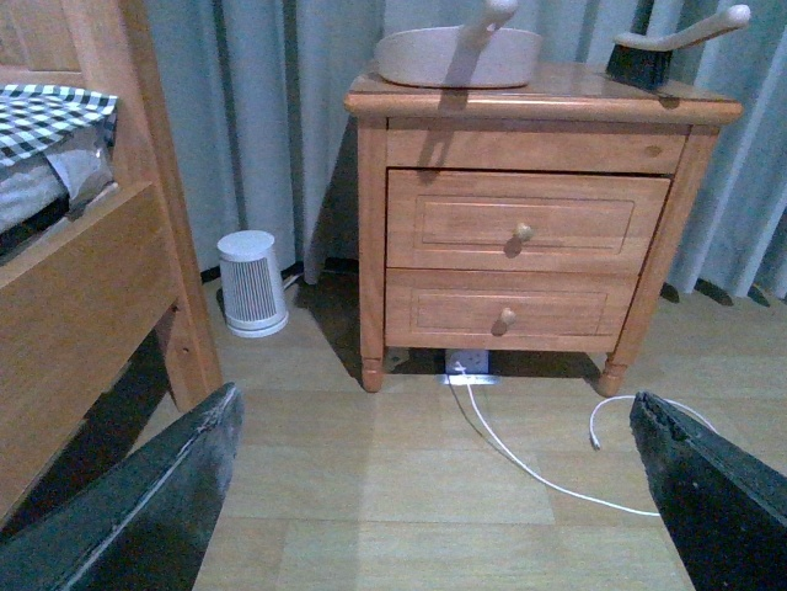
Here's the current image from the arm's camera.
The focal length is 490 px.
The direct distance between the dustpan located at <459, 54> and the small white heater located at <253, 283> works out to 55.0 centimetres.
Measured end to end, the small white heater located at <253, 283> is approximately 20.9 centimetres.
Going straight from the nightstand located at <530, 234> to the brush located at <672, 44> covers 27.8 centimetres.
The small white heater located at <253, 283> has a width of 11.5 centimetres.
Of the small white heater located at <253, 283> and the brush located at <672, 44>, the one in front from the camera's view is the brush.
